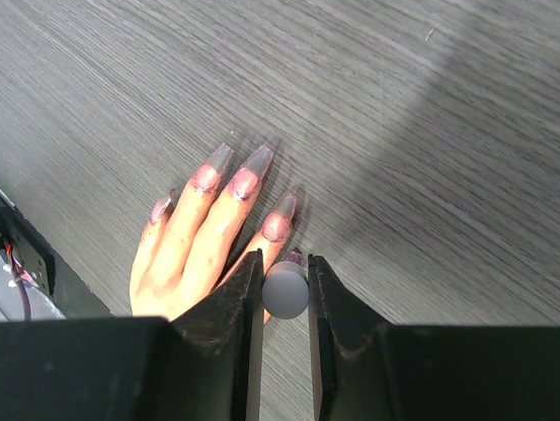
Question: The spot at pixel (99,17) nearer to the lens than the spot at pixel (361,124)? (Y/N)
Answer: N

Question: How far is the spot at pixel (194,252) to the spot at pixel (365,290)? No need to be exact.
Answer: 8 centimeters

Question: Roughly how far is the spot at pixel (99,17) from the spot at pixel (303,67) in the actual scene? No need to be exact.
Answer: 12 centimeters

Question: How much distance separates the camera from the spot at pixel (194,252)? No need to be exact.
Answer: 19 centimeters

